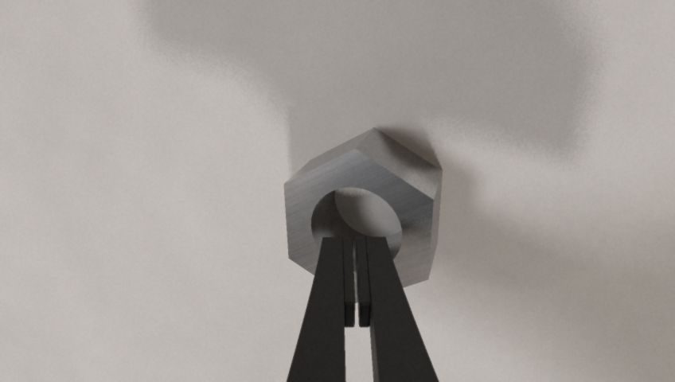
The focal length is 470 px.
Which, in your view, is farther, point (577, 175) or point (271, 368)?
point (271, 368)

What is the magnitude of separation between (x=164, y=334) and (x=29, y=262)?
67 millimetres

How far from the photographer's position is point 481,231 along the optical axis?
133 mm

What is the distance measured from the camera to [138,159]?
161 millimetres

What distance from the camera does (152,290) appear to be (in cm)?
18.3

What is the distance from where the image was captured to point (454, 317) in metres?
0.146

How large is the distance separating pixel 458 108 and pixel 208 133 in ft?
0.251

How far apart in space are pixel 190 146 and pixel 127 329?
93 millimetres

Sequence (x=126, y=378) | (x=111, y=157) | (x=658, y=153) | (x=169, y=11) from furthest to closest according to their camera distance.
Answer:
(x=126, y=378) → (x=111, y=157) → (x=169, y=11) → (x=658, y=153)

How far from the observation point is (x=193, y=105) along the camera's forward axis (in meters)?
0.146

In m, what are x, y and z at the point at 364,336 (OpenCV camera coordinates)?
(0.009, 0.049, 0.160)

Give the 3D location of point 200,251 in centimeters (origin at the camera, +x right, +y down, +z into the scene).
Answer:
(-4.9, 2.2, 16.8)

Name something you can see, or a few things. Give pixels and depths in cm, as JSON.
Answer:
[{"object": "nut", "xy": [376, 174], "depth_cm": 11.4}]

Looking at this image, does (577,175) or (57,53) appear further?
(57,53)

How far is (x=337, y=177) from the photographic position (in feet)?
0.385

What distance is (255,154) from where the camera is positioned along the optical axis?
14.6cm

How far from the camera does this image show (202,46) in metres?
0.138

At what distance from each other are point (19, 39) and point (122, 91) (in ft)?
0.134
